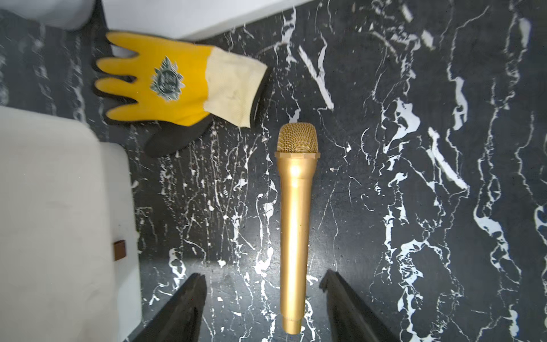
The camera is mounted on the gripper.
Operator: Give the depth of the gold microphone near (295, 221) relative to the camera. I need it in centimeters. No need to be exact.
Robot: 21 cm
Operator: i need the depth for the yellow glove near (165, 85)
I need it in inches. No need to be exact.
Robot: 9 in
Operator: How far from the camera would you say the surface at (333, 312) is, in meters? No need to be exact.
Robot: 0.08 m
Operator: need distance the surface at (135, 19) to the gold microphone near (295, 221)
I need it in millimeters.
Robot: 312 mm
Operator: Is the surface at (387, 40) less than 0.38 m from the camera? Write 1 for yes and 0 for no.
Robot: 1
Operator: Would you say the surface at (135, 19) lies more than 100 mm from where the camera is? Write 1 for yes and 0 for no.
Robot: 1
